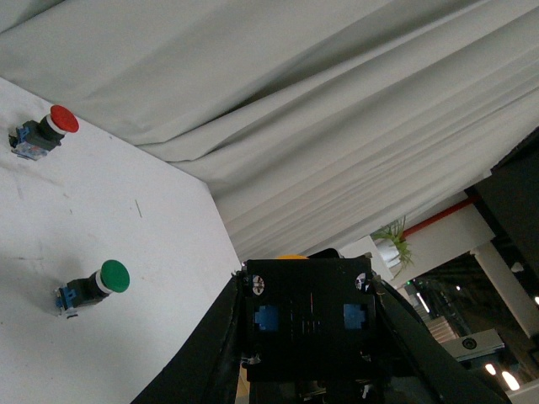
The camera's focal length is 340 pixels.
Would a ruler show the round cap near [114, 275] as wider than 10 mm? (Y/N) Y.
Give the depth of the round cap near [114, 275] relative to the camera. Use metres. ~0.364 m.
